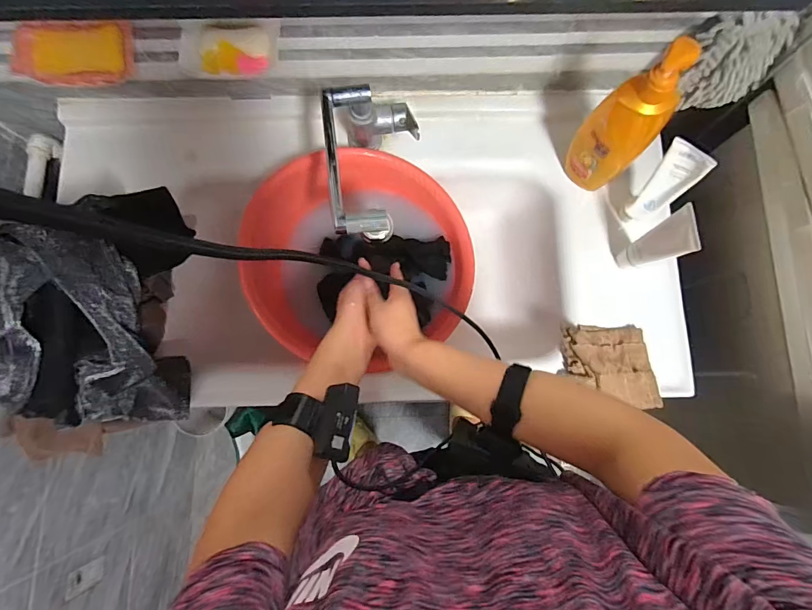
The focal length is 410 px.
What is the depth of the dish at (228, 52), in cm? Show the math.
Endpoints: (178, 48), (277, 48)
Real size ≈ 12.8 cm
Size in the image = 277 − 178 = 99 px
Distance from the camera = focal length × real size / size in the image = 410 × 12.8 / 99 = 53.0 cm
